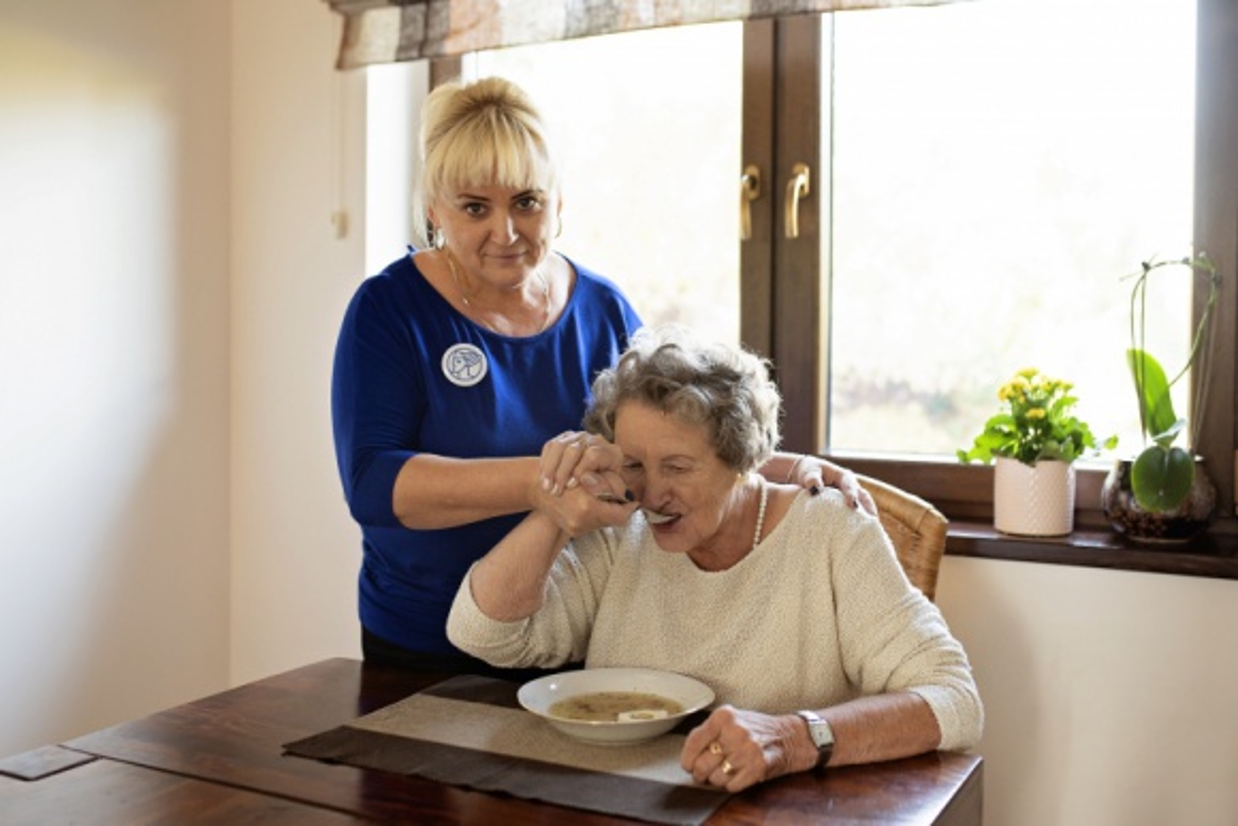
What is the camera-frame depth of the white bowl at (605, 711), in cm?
173.5
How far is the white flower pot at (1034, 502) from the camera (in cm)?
243.8
